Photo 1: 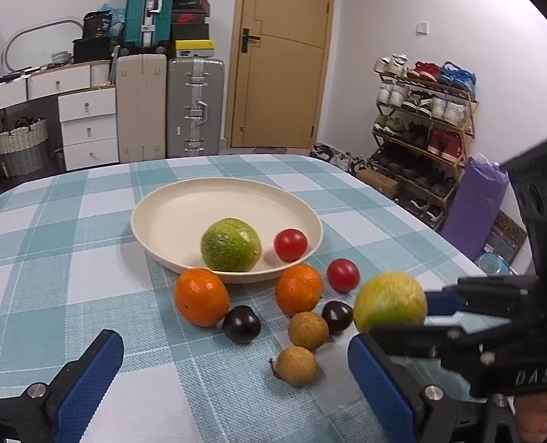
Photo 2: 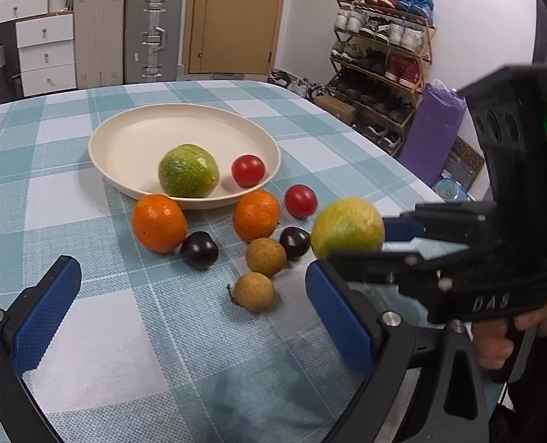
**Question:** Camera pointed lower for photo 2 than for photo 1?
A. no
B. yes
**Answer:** B

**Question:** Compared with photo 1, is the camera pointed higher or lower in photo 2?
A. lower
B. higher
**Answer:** A

